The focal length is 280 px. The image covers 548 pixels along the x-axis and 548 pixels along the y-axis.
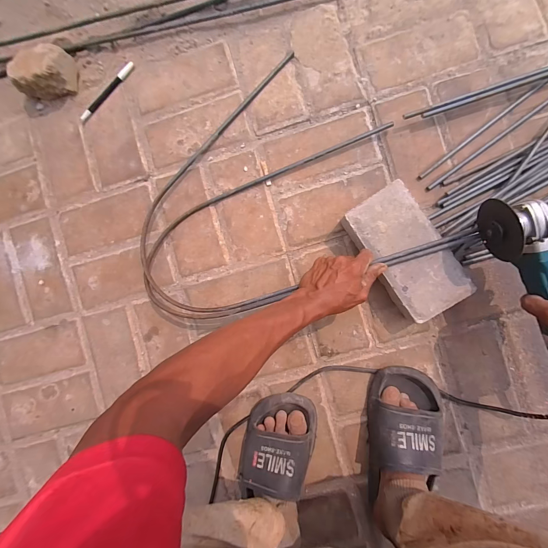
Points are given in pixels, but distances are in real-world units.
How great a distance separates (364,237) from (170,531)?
38.9cm

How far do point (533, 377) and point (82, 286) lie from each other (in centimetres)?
82.2

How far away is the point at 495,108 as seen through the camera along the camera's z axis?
453 millimetres

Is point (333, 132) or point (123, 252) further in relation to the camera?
point (123, 252)

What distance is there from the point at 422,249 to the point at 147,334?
1.654 feet

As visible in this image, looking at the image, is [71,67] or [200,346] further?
[71,67]

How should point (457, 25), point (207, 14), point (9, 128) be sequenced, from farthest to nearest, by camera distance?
point (9, 128), point (207, 14), point (457, 25)

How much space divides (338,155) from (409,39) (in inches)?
9.58

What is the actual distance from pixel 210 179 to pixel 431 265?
404 millimetres

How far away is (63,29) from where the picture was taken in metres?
0.555

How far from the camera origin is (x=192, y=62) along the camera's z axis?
52.7cm

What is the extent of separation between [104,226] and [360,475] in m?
0.658

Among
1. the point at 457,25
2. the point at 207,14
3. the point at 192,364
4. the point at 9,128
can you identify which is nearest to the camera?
the point at 192,364

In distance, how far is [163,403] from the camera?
0.218 meters

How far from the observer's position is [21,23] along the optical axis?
57.5 cm

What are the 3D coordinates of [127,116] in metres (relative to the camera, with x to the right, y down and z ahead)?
(-0.278, -0.303, 0.540)

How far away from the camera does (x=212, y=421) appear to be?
529 millimetres

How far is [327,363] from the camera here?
498 millimetres

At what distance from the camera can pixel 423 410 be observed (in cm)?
43.2

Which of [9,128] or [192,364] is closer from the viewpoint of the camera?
[192,364]

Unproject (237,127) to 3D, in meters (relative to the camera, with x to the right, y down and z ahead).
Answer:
(-0.065, -0.270, 0.509)

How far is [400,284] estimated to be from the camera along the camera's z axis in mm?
420

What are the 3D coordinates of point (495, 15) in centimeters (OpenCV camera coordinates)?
(38.2, -44.4, 45.1)
